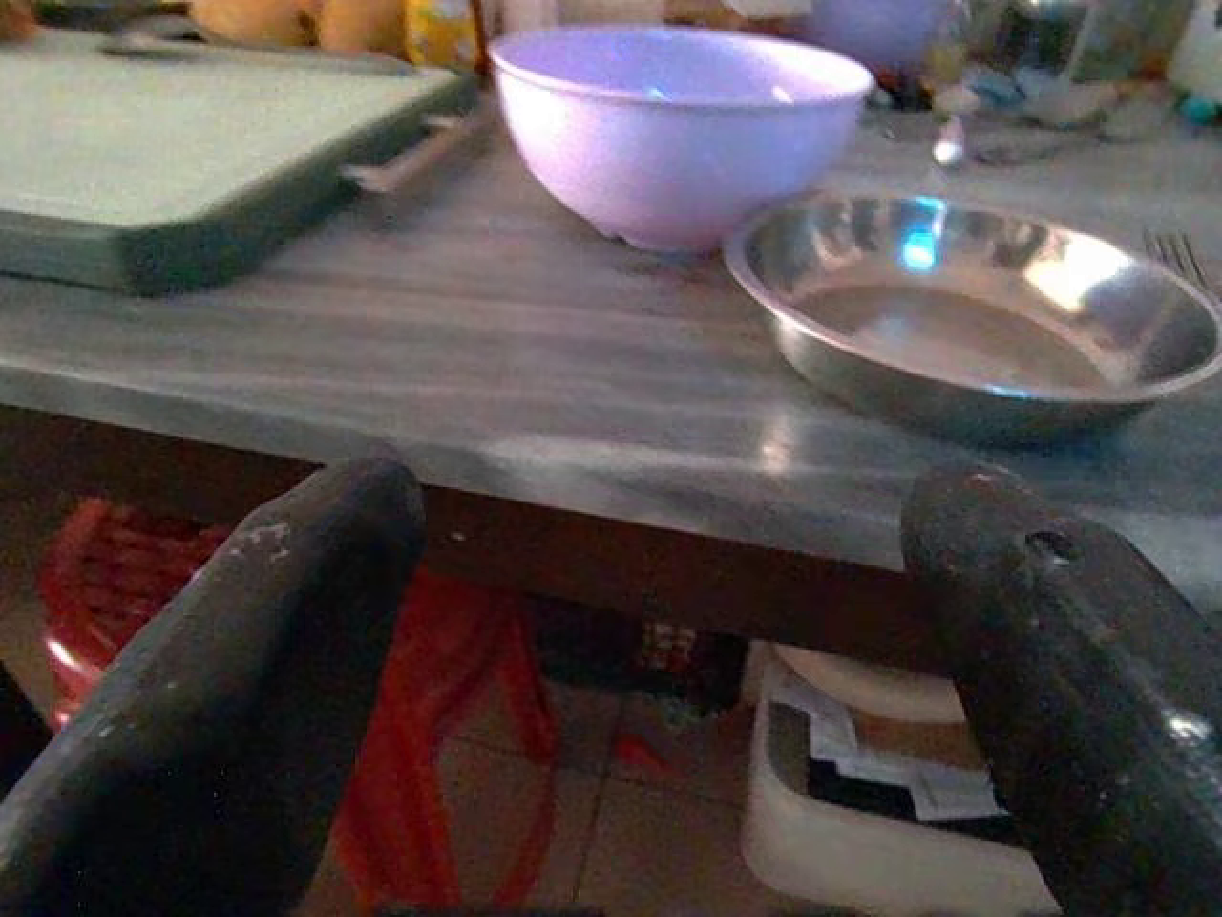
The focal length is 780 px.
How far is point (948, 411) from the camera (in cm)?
19.9
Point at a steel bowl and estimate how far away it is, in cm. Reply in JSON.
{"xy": [965, 323], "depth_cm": 26.0}
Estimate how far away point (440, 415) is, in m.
0.215
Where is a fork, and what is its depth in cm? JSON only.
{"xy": [1169, 247], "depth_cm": 34.1}
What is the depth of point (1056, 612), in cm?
7.0
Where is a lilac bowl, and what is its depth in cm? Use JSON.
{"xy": [663, 132], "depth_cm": 24.9}
